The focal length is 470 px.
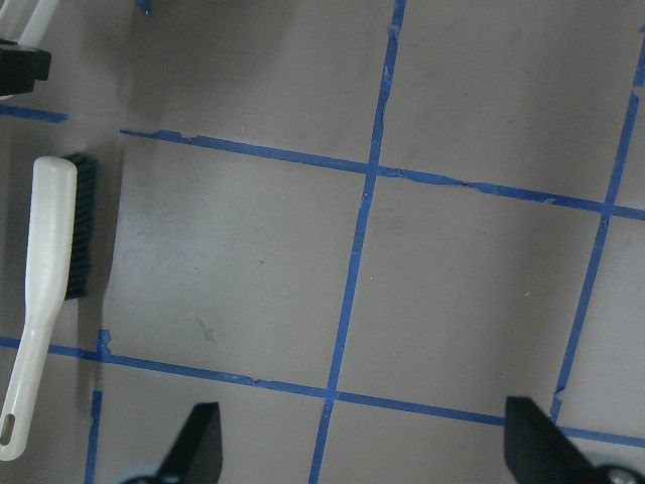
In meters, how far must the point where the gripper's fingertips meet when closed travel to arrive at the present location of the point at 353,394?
0.355

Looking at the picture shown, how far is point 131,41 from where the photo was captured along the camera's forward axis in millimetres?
445

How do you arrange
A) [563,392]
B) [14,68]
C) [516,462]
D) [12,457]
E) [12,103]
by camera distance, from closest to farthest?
1. [516,462]
2. [14,68]
3. [12,457]
4. [12,103]
5. [563,392]

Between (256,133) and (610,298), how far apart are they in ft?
1.297

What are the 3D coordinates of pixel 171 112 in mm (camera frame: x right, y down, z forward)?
(-148, -126, 455)

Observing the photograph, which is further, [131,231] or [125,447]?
[125,447]

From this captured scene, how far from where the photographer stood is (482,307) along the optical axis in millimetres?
482

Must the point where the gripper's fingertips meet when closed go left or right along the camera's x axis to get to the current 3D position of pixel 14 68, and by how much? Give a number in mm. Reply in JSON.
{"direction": "left", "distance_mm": 196}

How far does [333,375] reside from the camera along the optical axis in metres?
0.496

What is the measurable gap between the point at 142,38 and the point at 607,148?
0.460m

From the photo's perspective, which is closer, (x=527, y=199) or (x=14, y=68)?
(x=14, y=68)

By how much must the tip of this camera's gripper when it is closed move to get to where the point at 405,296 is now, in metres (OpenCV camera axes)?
(0.071, -0.002, 0.321)

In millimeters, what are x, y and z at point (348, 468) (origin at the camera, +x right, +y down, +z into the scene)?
(26, 247, 512)

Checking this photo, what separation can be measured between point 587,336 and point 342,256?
268mm

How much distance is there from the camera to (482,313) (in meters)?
0.483

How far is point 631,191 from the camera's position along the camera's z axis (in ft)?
1.513

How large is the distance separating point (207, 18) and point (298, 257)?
244 millimetres

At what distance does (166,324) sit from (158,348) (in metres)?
0.028

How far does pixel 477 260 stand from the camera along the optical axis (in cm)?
47.4

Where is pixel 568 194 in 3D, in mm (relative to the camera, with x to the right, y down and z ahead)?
(241, -48, 463)

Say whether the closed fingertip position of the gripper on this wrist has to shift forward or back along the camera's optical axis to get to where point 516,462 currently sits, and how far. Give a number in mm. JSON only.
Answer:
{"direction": "back", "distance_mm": 24}

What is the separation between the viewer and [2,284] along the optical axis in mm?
486

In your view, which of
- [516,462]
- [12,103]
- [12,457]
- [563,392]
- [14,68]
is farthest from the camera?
[563,392]

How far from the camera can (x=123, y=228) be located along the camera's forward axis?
1.555ft

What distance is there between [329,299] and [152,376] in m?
0.206

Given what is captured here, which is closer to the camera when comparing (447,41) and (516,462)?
(516,462)

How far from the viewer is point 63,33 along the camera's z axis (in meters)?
0.445
